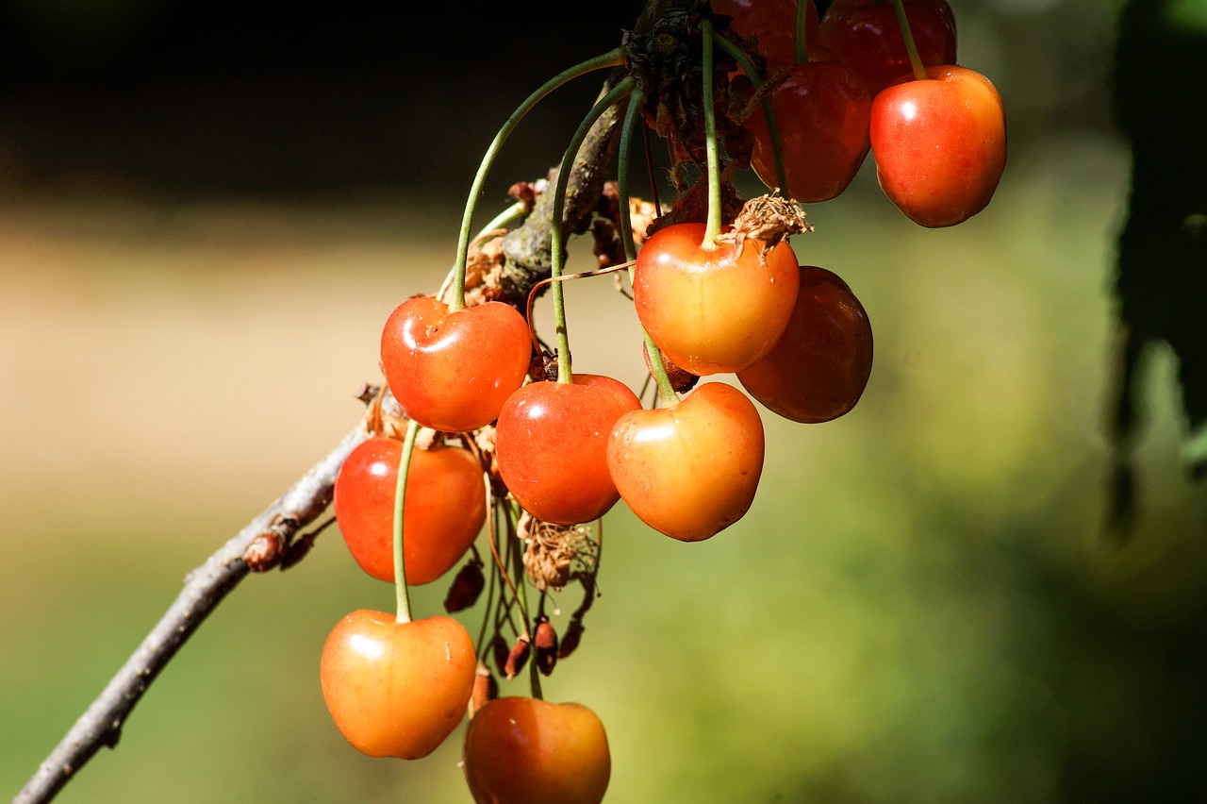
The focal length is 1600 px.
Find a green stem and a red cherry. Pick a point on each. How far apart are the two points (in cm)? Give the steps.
Green stem: at (628, 237), depth ≈ 20.6 cm
Red cherry: at (712, 297), depth ≈ 18.4 cm
Difference across the image ≈ 1.3 cm
Depth difference = 20.6 − 18.4 = 2.2 cm
Straight-line distance = √(difference across the image² + depth difference²) = √(1.3² + 2.2²) = 2.6 cm
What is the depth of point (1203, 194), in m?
0.24
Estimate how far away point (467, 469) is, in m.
0.25
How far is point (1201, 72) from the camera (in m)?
0.24
